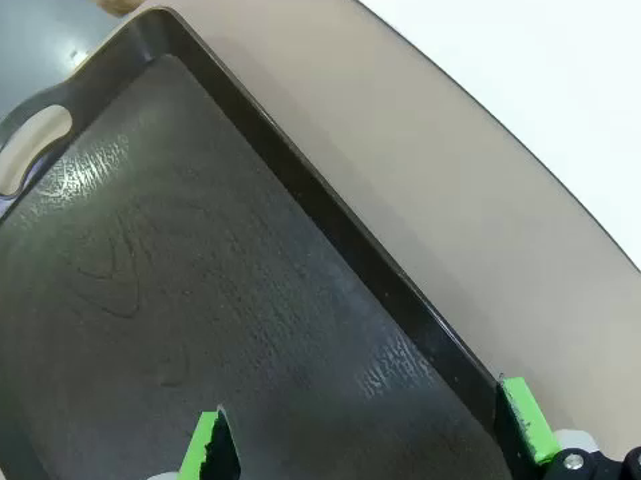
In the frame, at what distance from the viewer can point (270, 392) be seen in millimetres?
246

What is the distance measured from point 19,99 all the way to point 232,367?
1592 millimetres

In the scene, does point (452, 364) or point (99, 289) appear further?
point (99, 289)

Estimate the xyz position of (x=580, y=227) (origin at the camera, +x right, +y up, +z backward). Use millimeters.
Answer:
(136, 7, -229)

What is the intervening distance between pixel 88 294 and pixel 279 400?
0.451ft

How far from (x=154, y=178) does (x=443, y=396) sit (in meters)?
0.207

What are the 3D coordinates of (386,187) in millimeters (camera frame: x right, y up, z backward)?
(35, 28, -253)

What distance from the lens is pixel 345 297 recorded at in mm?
246

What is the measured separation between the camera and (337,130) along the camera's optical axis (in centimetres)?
26.4

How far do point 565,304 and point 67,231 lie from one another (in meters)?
0.302

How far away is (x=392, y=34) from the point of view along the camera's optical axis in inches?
10.54

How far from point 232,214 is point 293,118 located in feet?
0.214

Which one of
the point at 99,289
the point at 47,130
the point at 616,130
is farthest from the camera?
the point at 47,130

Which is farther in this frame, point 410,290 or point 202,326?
point 202,326

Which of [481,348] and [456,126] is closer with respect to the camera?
[481,348]

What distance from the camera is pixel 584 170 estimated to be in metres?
0.232

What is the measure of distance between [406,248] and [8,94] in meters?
1.707

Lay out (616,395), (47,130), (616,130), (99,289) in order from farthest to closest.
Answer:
(47,130) > (99,289) > (616,130) > (616,395)

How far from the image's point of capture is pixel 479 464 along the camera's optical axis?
0.715ft

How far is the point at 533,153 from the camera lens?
0.784ft

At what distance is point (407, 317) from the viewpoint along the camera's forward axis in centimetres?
23.3

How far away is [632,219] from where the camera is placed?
22.2cm

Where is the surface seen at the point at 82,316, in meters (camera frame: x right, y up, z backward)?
(-0.151, -0.047, -0.277)
